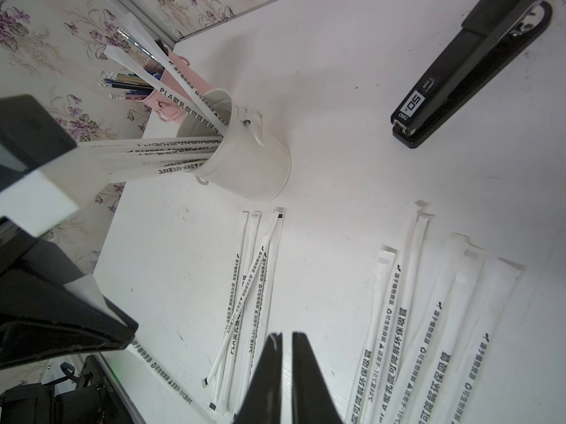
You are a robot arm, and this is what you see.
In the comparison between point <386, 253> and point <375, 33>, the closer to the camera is point <386, 253>.
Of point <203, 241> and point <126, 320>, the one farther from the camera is point <203, 241>.
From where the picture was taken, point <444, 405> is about 0.186 m away.
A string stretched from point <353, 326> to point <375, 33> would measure 0.331 m.
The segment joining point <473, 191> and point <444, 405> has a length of 0.164 m.
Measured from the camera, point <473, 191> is 0.210 m away.
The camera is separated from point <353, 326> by 0.237 m.
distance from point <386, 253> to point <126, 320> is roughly 0.222 m
